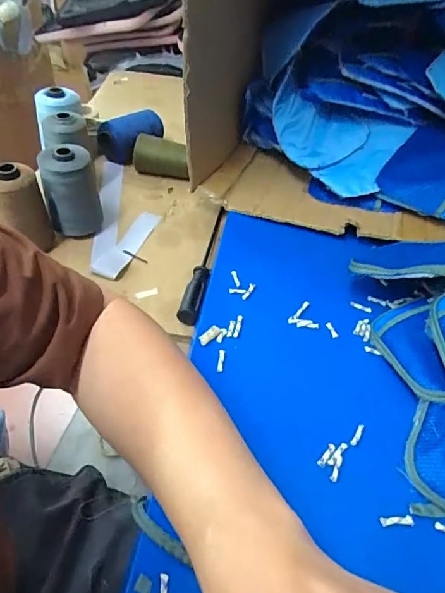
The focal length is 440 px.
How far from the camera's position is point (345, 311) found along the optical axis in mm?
527

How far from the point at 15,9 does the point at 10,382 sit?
1.54 meters

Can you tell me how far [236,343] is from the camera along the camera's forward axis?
0.48 meters

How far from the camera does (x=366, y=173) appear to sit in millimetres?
636

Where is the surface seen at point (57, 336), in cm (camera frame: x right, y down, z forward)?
(-10.5, 2.6, 27.8)

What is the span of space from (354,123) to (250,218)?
0.24 m

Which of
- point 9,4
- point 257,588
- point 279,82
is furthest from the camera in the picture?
point 9,4

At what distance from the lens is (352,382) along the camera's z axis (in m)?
0.46

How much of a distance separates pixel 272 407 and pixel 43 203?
38.8 cm

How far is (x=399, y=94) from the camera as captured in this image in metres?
0.65

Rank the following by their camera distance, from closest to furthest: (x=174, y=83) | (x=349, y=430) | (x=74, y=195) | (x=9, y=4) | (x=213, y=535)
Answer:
(x=213, y=535) < (x=349, y=430) < (x=74, y=195) < (x=174, y=83) < (x=9, y=4)

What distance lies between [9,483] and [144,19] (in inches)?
39.58

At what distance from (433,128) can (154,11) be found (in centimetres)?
72.9

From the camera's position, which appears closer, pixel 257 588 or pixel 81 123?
pixel 257 588

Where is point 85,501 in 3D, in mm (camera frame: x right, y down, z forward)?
(-132, 198, 421)

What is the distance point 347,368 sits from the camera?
47.1cm

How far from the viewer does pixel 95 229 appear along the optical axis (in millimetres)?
627

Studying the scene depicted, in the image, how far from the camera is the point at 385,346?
478 millimetres

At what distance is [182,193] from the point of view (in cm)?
69.9

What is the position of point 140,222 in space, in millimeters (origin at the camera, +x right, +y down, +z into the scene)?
(-122, -111, 650)

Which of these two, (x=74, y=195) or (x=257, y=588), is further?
(x=74, y=195)

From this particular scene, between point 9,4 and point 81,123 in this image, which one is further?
point 9,4

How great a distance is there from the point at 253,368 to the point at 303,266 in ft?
0.58
